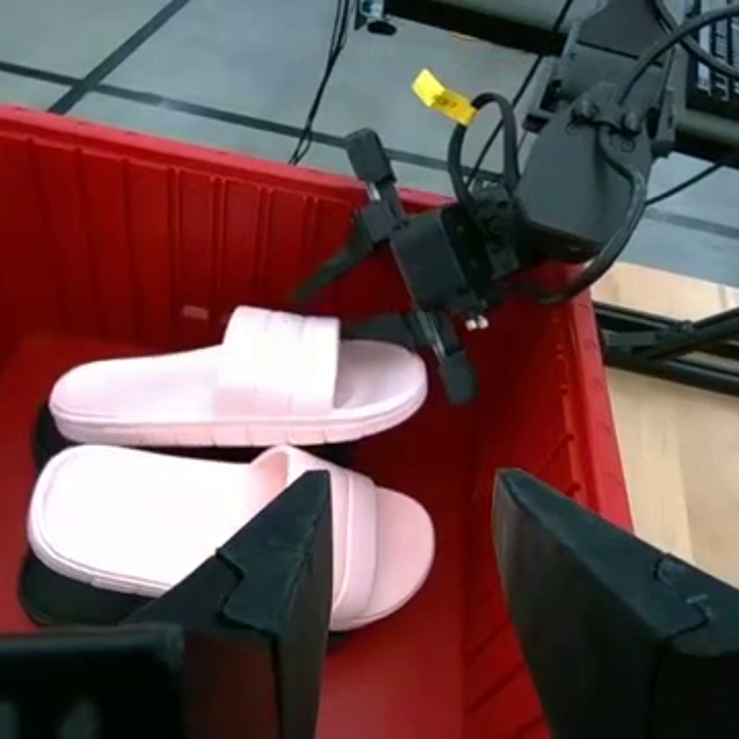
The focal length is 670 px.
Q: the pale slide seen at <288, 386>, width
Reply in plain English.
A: Something like 8.9 centimetres.
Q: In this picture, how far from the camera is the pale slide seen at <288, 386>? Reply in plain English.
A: Approximately 40.3 centimetres.
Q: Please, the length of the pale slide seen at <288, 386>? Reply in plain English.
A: 24.3 centimetres.
